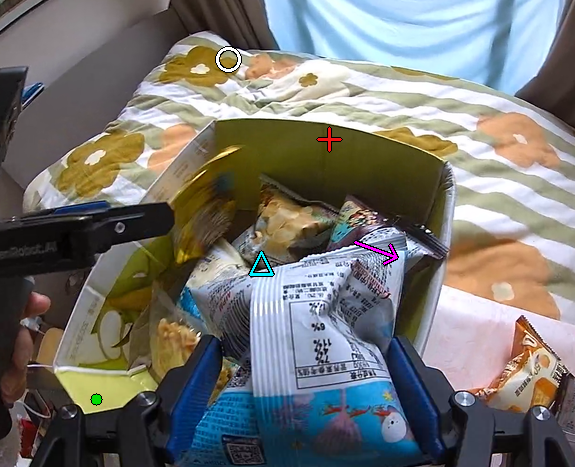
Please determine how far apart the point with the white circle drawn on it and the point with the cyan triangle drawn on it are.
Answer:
Around 98.6 centimetres, point to point.
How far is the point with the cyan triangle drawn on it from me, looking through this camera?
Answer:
23.7 centimetres or so.
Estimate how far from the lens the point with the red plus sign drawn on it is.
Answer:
Depth: 24.0 centimetres.
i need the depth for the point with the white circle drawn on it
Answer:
The depth is 92.0 centimetres.
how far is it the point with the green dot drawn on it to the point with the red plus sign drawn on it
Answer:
approx 28.5 centimetres
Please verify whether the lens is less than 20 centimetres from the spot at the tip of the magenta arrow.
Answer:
yes
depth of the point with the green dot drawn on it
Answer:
The camera is 15.2 centimetres from the point with the green dot drawn on it.
